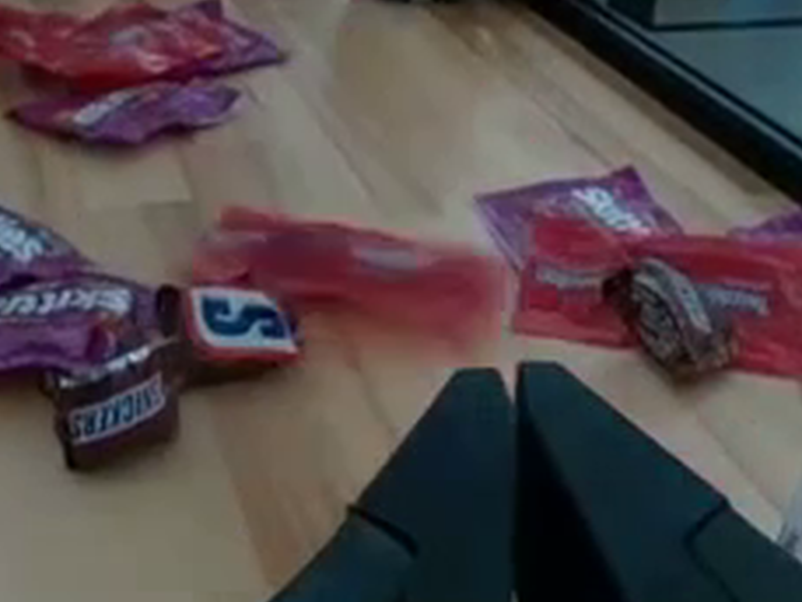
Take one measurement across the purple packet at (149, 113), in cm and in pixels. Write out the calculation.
True size: about 9.2 cm
Edge pixels: (31, 129), (236, 103)
Apparent size = sqrt((236 - 31)^2 + (129 - 103)^2) = 207 px
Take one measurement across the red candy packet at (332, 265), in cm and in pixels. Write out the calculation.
True size: about 10.8 cm
Edge pixels: (210, 238), (504, 304)
Apparent size = sqrt((504 - 210)^2 + (304 - 238)^2) = 301 px
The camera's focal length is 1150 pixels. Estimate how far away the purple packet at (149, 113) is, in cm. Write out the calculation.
Depth = focal length * true size / apparent size = 1150 * 9.2 / 207 = 51.1 cm
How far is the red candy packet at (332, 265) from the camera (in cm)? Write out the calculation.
Depth = focal length * true size / apparent size = 1150 * 10.8 / 301 = 41.3 cm
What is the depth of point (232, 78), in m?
0.559
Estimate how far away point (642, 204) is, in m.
0.464
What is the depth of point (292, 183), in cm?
46.5
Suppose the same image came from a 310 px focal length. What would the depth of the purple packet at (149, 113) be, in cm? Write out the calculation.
Depth = focal length * true size / apparent size = 310 * 9.2 / 207 = 13.8 cm
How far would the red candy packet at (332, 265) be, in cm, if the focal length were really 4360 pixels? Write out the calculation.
Depth = focal length * true size / apparent size = 4360 * 10.8 / 301 = 156.4 cm
